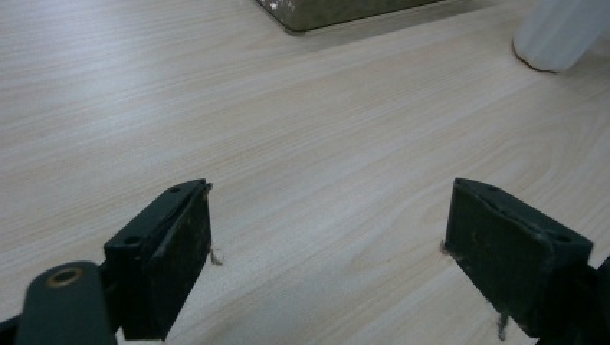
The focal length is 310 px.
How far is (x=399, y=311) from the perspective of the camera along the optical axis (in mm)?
133

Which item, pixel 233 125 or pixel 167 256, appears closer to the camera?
pixel 167 256

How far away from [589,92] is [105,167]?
37.3 centimetres

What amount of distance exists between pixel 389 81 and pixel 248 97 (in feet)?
0.355

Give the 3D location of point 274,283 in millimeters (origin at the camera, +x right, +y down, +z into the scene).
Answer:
(-13, 47, 133)

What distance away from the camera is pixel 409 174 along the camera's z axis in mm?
182

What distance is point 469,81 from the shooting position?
0.254 meters

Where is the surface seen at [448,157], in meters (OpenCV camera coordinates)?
(0.090, -0.010, 0.196)

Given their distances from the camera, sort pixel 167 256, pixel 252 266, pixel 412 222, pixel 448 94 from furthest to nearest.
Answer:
pixel 448 94
pixel 412 222
pixel 252 266
pixel 167 256

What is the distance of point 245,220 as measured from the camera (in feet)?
0.489

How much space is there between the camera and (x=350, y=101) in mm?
216

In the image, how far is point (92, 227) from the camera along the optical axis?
0.446ft

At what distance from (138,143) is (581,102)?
33.7 centimetres

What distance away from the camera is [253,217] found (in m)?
0.150

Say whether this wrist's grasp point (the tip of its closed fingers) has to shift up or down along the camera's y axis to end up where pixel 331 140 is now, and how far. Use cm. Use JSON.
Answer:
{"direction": "up", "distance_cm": 2.7}

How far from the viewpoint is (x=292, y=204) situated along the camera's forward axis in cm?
15.8

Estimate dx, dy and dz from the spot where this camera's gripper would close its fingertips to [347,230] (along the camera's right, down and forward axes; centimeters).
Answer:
(1.1, 2.1, 4.0)

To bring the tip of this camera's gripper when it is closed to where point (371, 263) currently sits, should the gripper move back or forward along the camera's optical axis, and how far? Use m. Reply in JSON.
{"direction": "forward", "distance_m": 0.031}

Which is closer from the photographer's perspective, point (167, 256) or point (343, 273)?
point (167, 256)

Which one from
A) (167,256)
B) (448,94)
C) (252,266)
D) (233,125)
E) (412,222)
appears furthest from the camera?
(448,94)

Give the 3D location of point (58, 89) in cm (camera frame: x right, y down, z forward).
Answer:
(-14.6, -4.9, 18.2)

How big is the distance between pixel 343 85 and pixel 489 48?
0.174 meters

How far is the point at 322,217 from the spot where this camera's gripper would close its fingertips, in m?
0.045

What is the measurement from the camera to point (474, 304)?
0.140 metres

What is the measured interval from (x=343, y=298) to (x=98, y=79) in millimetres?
192

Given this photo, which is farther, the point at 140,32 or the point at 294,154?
the point at 140,32

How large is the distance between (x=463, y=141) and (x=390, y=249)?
10.3 centimetres
